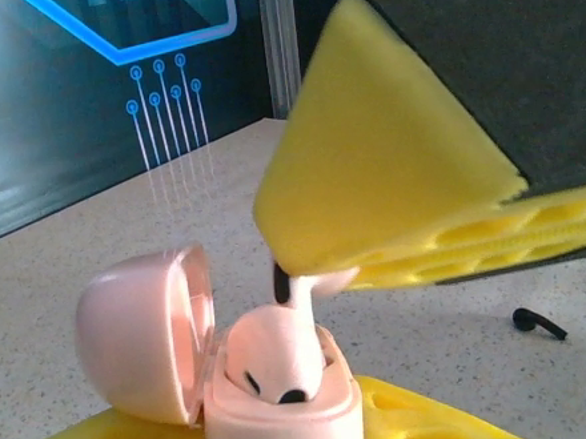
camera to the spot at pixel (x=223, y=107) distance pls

0.773 m.

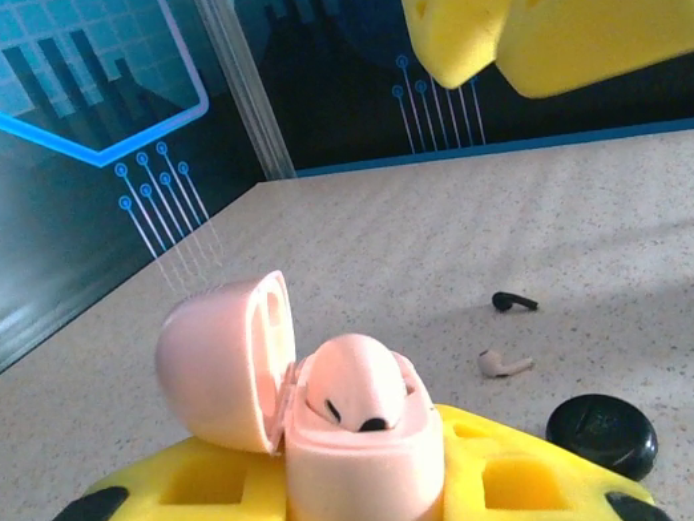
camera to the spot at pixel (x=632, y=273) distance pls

0.364 m.

